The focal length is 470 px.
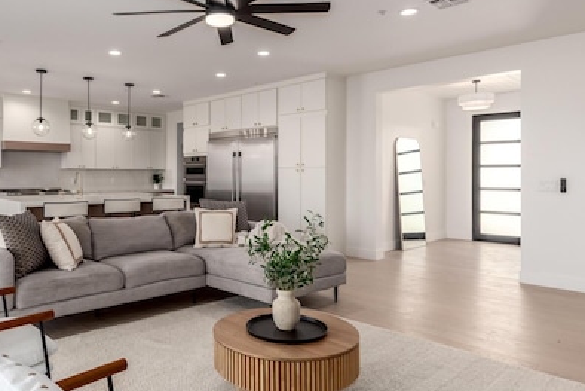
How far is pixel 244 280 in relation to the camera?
4167 millimetres

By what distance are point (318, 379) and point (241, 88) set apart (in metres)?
6.06

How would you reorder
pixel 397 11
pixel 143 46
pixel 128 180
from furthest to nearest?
1. pixel 128 180
2. pixel 143 46
3. pixel 397 11

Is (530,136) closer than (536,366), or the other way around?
(536,366)

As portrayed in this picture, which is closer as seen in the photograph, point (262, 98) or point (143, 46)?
point (143, 46)

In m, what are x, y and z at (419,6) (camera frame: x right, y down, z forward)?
(1.07, -1.64, 4.14)

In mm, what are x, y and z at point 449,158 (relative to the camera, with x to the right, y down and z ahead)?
(2887, -731, 9364)

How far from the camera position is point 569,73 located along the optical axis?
541 centimetres

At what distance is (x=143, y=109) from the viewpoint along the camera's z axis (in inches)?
385

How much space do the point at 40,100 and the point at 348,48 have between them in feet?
18.1

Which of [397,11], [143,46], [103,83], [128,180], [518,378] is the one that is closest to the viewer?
[518,378]

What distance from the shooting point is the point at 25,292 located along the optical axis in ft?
10.5

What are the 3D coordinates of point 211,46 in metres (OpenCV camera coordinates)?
(-0.92, -1.68, 5.11)

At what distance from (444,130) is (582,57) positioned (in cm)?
404

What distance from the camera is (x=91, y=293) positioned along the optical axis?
3.57 meters

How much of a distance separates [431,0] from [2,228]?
3911 millimetres

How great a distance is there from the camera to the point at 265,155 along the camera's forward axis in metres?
7.49

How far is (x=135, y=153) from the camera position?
9.85 metres

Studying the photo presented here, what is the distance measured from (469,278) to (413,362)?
2.97m

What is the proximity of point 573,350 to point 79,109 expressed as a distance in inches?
331

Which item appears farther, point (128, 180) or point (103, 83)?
point (128, 180)

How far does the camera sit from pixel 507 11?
4398 millimetres

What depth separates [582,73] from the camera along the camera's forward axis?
534 cm
